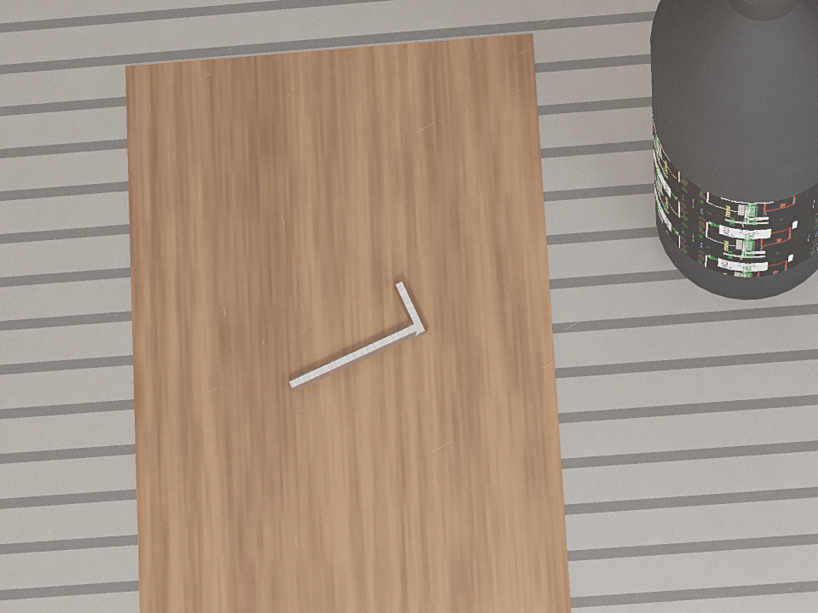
Prompt: Would you say the surface at x=139, y=436 sits under 2 m away from the camera? Answer yes or no.
Response: yes

Prompt: How far away does the hex key near x=371, y=347 sit from the point where this was shot? Round it.
Response: The depth is 1.4 m.

Prompt: distance camera the surface at x=671, y=195
Round it.
Response: Estimated at 1.3 m.

Prompt: What's the camera depth reading for the surface at x=687, y=192? Round it.
Response: Depth: 1.3 m.

Prompt: Find the distance between the hex key near x=371, y=347 and the surface at x=791, y=239. Round it.
Response: It comes to 0.2 m.

Prompt: Of the surface at x=486, y=407 and the surface at x=655, y=88, which lies nearer to the camera?
Response: That would be the surface at x=655, y=88.

